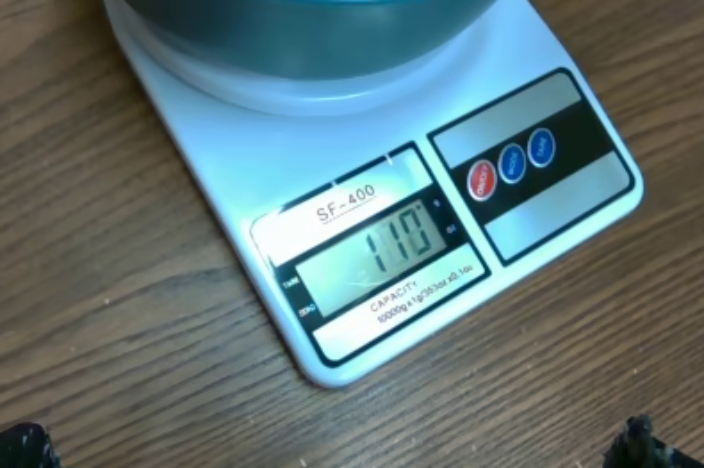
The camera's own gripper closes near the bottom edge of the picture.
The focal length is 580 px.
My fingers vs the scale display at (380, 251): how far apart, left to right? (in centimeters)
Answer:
1.5 centimeters right.
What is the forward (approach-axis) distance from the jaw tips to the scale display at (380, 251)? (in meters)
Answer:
0.110 meters.
